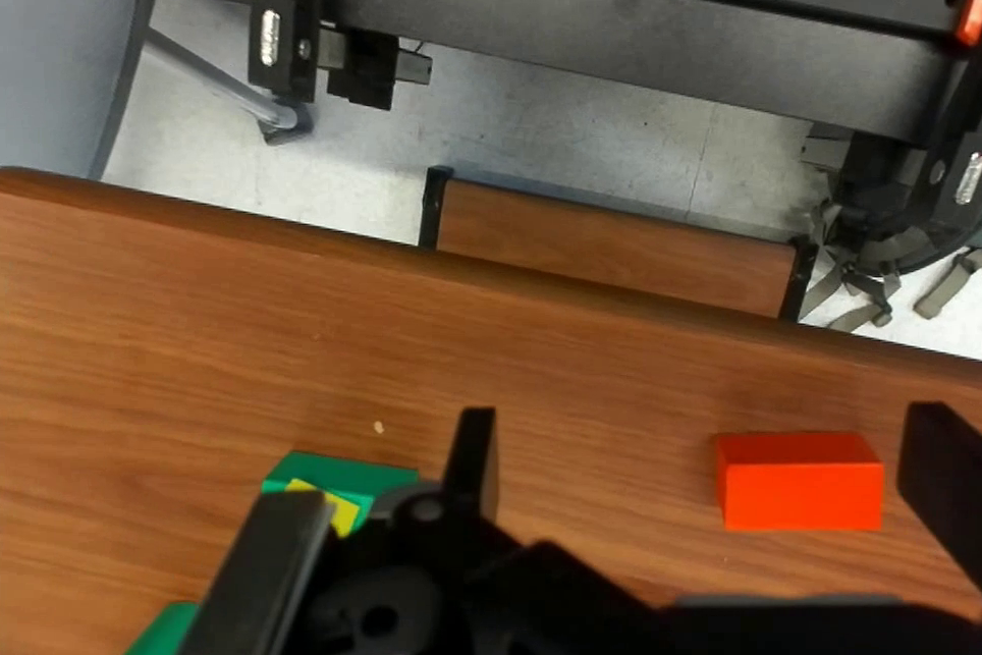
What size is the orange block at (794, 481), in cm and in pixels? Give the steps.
Actual size ~ 6.6 cm
Endpoints: (717, 482), (882, 480)
Size in pixels = sqrt((882 - 717)**2 + (482 - 480)**2) = 165 px
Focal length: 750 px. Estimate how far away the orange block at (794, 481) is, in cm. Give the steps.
Distance from the camera = focal length * actual size / size in pixels = 750 * 6.6 / 165 = 30.0 cm
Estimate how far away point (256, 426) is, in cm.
34.1
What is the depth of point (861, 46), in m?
0.31
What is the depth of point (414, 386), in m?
0.33
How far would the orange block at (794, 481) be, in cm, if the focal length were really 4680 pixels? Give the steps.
Distance from the camera = focal length * actual size / size in pixels = 4680 * 6.6 / 165 = 187.2 cm
